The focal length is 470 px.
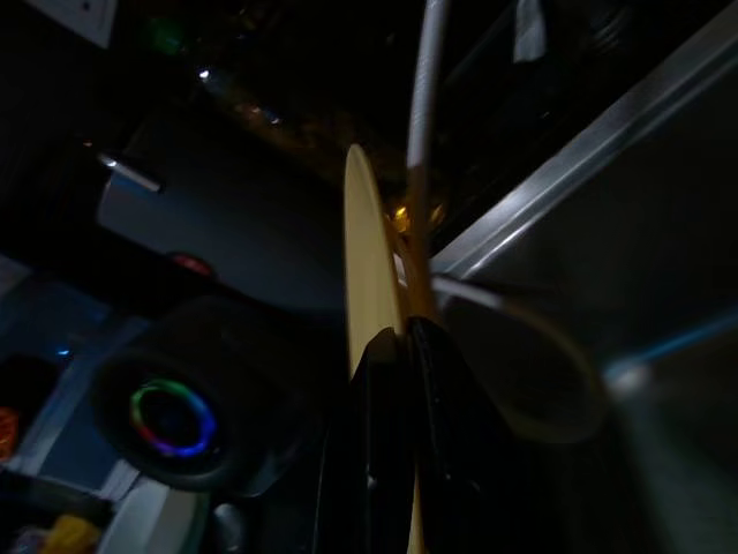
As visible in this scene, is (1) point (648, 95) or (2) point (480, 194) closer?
(1) point (648, 95)

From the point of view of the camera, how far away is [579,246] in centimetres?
34.6

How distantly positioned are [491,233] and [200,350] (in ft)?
0.852

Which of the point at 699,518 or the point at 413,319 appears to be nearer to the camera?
the point at 413,319

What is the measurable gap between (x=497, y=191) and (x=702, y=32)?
15.4 centimetres

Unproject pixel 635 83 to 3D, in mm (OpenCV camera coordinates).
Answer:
(168, -117, 293)

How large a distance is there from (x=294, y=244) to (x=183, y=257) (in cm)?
10.0

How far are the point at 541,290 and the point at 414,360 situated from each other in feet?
1.025

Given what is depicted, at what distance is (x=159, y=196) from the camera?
1.266 ft

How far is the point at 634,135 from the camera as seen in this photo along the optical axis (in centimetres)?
29.5

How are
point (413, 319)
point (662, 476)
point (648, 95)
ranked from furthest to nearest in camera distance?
1. point (662, 476)
2. point (648, 95)
3. point (413, 319)

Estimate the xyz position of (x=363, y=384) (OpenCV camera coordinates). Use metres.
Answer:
(-0.001, 0.020, 0.081)

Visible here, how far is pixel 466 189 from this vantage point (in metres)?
0.410

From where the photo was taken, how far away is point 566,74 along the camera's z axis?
13.44 inches

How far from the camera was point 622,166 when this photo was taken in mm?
306

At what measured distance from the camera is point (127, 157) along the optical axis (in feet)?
1.233

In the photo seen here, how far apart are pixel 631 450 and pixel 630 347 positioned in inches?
3.61

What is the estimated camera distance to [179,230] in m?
0.395

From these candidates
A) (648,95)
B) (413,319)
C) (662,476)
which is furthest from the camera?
(662,476)

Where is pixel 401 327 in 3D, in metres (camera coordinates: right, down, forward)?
(0.007, 0.013, 0.102)

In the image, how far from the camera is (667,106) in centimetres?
28.1

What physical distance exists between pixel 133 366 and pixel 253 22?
30.0 centimetres

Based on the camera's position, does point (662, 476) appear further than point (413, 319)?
Yes
